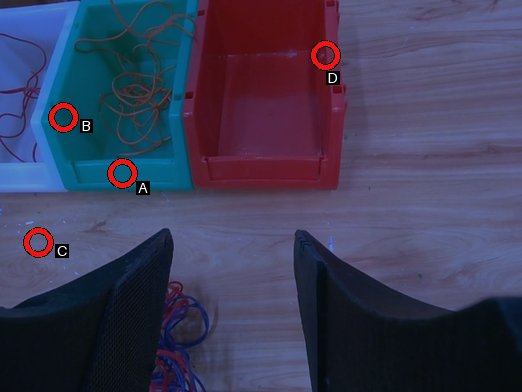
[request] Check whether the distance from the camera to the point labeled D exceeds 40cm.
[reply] No.
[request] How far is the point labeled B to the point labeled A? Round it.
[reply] Around 7cm.
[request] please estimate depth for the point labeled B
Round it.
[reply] Roughly 29cm from the viewpoint.
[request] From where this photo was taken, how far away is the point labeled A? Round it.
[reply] Around 30cm.
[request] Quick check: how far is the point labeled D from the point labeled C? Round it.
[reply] My estimate is 31cm.
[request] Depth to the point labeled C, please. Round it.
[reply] That's 33cm.
